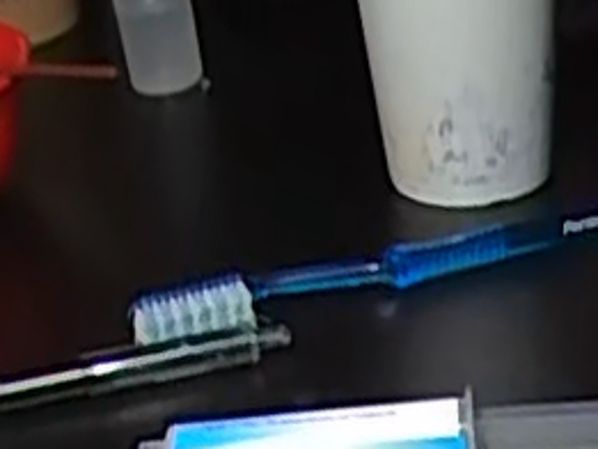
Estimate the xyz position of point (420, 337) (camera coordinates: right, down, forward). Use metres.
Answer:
(0.038, 0.035, 0.447)

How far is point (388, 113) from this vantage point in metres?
0.469

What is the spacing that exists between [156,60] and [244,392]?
0.708 ft

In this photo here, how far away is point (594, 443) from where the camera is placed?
34.7 centimetres

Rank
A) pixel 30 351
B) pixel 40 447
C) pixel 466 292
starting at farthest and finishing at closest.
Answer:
pixel 30 351
pixel 466 292
pixel 40 447

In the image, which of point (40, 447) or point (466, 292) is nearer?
point (40, 447)

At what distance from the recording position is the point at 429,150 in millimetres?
460

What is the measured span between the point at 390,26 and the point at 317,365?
0.109 m

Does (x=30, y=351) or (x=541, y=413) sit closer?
(x=541, y=413)

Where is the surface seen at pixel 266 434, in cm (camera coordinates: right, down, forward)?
(-0.8, 5.1, 35.0)

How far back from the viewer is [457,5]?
1.428ft

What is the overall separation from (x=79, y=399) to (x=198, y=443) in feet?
0.201

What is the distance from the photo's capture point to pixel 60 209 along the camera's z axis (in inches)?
21.49

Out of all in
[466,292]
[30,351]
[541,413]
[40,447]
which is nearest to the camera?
[541,413]

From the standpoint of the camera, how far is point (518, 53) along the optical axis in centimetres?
44.3

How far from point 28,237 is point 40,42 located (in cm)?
16.4

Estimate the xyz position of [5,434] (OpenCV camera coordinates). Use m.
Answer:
(-0.080, 0.057, 0.394)

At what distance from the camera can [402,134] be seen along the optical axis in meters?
0.467

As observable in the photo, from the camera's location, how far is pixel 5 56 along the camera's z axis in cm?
50.1

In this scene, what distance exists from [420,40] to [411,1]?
1.2cm

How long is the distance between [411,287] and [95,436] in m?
0.107

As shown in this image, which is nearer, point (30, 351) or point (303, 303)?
point (303, 303)

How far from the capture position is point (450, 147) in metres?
0.456
